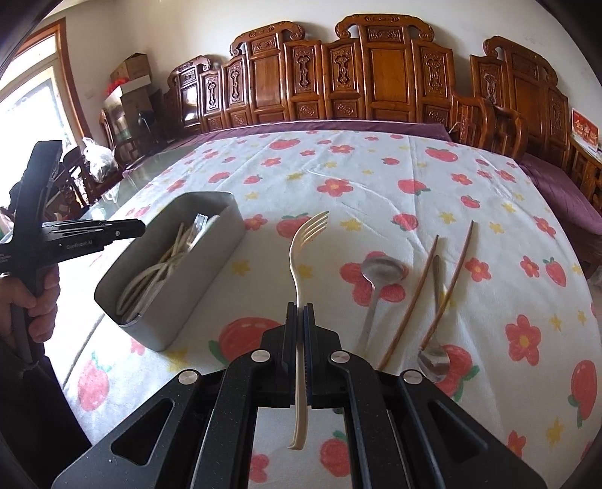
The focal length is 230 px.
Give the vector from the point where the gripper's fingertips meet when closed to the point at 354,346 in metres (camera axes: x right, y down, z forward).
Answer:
(0.044, 0.039, 0.047)

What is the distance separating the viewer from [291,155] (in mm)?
474

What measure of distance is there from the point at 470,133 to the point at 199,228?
88.5 centimetres

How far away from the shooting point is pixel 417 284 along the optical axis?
0.677ft

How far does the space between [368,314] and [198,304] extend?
0.575ft

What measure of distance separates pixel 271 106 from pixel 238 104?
25.1 centimetres

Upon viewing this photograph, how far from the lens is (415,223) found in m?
0.267

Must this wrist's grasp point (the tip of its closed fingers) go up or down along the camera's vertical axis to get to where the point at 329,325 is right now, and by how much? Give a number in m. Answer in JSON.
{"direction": "down", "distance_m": 0.026}

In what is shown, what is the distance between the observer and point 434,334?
16.7 centimetres

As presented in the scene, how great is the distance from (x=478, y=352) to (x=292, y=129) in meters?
1.134

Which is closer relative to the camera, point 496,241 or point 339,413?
point 339,413

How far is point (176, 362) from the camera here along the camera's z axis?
0.185 m

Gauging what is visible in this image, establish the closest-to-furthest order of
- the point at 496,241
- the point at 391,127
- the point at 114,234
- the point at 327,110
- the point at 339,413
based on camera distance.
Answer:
the point at 339,413 < the point at 114,234 < the point at 496,241 < the point at 391,127 < the point at 327,110

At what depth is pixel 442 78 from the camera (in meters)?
0.727

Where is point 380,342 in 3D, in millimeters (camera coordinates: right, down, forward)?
(67, 73, 175)

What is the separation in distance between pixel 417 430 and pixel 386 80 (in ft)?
4.261

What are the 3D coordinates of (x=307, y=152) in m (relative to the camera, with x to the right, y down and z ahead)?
(0.017, -0.221, 0.474)

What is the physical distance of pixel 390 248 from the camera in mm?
246

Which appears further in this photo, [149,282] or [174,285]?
[149,282]

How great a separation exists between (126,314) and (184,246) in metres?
0.120

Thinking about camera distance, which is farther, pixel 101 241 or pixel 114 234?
pixel 114 234

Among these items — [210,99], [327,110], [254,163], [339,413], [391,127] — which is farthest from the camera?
[210,99]

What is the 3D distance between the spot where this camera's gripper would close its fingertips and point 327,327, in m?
0.074

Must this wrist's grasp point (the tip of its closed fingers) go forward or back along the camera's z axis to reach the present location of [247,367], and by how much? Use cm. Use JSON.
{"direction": "back", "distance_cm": 5.8}

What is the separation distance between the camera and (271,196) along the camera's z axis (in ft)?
1.185

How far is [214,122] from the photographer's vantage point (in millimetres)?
1380

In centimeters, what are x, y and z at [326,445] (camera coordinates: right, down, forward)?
(1.9, 13.7, 12.3)
